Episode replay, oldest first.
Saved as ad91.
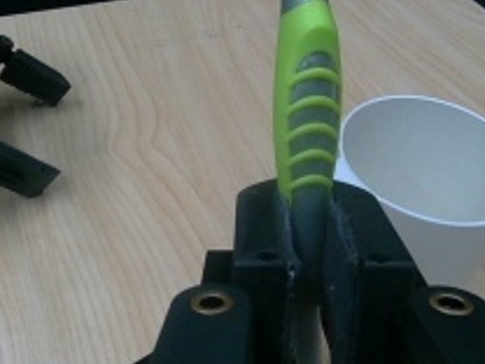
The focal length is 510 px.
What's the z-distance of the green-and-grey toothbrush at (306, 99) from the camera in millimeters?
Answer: 80
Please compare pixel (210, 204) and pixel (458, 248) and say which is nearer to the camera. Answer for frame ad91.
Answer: pixel (458, 248)
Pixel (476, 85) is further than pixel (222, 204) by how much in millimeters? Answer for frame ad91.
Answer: 96
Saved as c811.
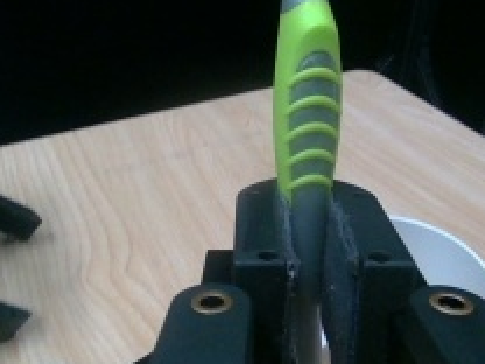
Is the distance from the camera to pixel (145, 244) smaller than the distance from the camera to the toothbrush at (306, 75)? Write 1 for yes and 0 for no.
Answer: 0
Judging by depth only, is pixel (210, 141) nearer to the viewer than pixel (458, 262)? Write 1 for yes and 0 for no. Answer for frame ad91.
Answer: 0
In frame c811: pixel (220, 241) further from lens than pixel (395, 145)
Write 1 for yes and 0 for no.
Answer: 0
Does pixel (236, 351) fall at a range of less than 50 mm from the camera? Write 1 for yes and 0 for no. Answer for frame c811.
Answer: 0
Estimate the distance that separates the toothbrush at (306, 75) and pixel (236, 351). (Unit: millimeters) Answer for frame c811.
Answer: 42
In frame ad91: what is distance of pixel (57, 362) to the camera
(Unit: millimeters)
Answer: 233
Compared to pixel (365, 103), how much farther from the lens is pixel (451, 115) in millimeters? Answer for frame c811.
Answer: 969
